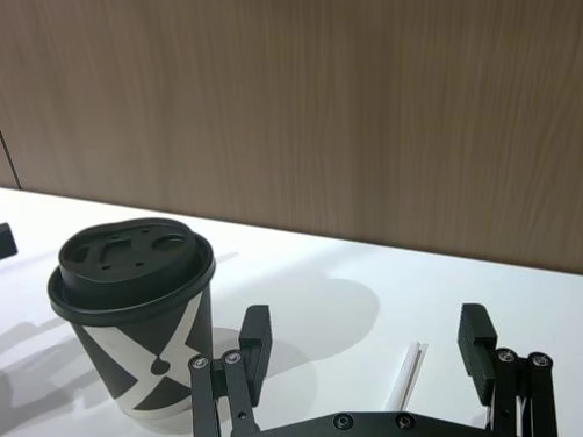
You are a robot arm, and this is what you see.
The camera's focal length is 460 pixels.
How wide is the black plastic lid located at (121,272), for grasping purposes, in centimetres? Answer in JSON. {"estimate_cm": 8.9}
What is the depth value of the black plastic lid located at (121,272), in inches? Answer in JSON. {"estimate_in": 9.3}
